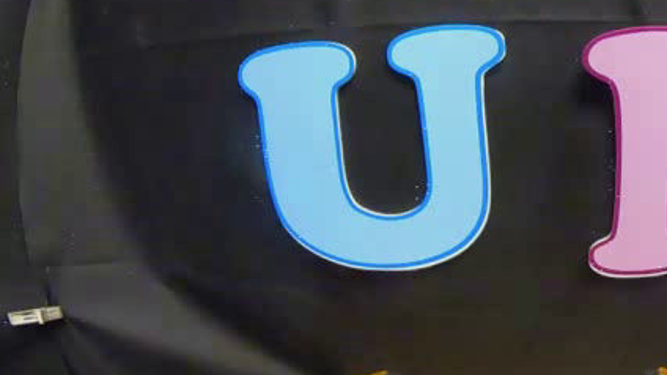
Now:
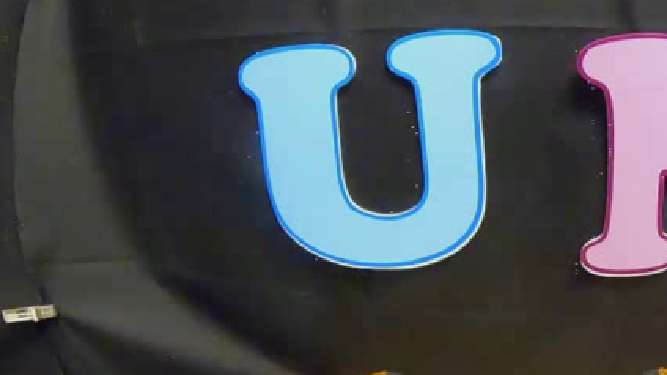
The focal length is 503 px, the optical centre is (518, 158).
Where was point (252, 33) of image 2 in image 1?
[252, 32]
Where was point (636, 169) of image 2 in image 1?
[645, 167]
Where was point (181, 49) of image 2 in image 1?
[182, 49]
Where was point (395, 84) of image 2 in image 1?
[397, 81]
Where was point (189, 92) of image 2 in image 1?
[190, 92]
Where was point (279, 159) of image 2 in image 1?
[280, 160]
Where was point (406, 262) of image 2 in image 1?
[411, 263]
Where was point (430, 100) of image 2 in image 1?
[432, 97]
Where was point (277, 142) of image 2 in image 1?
[279, 142]
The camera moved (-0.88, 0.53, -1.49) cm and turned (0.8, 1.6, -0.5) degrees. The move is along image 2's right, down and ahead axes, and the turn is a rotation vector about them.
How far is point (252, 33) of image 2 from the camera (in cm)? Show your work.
Match in image 1: (252, 32)
Lens distortion: too large to triangulate
Depth by eye ≈ 55.6 cm
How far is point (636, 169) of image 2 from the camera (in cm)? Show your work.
Match in image 1: (645, 167)
Lens distortion: small
Without the rotation = (645, 167) rotated by (-0.8, -1.6, 0.5) degrees = (630, 175)
Shift in x = 630 - 636 = -6 px, too small to triangulate
Depth by eye ≈ 54.4 cm
